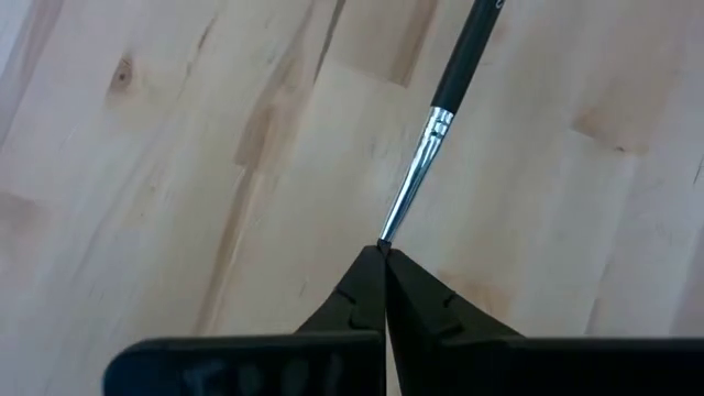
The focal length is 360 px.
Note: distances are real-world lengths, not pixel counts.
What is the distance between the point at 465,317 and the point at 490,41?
15.8 centimetres

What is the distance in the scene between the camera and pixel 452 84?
99 mm

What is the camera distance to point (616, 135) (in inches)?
7.22

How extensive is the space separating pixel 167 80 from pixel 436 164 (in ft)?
0.430

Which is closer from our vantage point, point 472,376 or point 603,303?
point 472,376

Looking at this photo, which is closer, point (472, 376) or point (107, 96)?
point (472, 376)

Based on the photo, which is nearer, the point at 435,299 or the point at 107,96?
the point at 435,299

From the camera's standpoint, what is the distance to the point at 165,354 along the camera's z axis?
3.6 centimetres

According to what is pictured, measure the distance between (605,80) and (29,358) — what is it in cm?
30.4

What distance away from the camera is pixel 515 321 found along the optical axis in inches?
6.96

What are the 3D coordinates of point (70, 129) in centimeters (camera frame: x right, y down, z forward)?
(-12.7, -3.2, 15.7)

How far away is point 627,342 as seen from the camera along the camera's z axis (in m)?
0.037

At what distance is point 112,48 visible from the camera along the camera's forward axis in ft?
0.522

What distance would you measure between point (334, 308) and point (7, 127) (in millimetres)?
180

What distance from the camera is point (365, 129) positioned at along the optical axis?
6.71 inches

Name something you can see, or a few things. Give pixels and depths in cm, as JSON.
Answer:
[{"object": "thin dark brush", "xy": [441, 116], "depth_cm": 9.9}]

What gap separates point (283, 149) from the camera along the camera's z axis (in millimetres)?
166

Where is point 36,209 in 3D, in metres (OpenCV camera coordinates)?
(-0.141, 0.004, 0.156)
